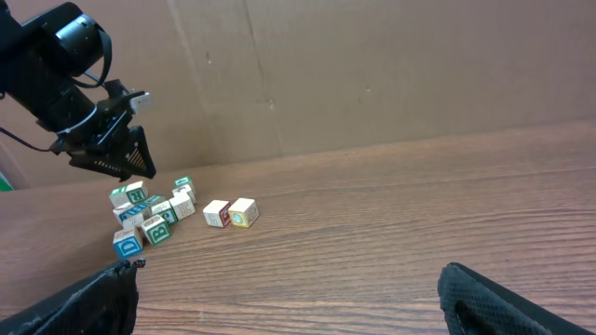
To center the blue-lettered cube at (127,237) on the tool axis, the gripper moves 9.5 inches left and 7.9 inches down.
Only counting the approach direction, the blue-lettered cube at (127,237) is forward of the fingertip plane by 10.8 inches.
